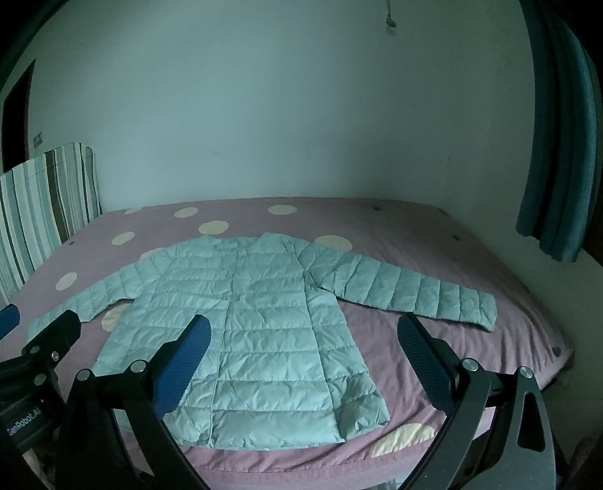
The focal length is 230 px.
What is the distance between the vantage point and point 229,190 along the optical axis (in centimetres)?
97.2

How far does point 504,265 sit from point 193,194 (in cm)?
130.1

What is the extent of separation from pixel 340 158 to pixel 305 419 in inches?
36.87

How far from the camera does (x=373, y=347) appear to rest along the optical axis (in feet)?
1.206

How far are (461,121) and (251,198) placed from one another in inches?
40.64

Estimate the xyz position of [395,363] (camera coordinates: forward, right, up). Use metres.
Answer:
(0.335, 0.148, -0.176)

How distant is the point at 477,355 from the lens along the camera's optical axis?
0.327 metres

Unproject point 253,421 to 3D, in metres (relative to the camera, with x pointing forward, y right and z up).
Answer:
(0.234, -0.065, -0.206)

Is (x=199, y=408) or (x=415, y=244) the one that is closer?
(x=199, y=408)

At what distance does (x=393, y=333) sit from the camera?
39.1 cm

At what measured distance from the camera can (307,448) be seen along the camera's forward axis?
22.0cm

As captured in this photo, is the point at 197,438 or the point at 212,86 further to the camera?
the point at 212,86

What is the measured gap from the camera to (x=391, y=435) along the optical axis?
0.227m

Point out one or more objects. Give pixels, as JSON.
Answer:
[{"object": "teal curtain", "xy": [557, 132]}]

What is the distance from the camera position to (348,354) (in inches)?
13.54

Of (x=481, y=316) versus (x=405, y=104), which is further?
(x=405, y=104)

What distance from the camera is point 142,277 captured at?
0.481 m

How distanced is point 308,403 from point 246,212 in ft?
2.390
